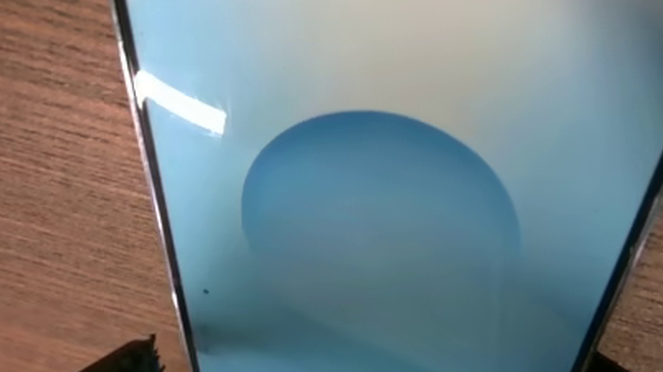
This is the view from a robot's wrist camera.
Camera-to-point [233, 212] range? Answer: Its depth is about 8.2 centimeters.
depth of point [316, 357] Answer: Somewhere near 9.7 centimeters.
Is point [179, 336] less than 22 centimeters from the camera? Answer: Yes
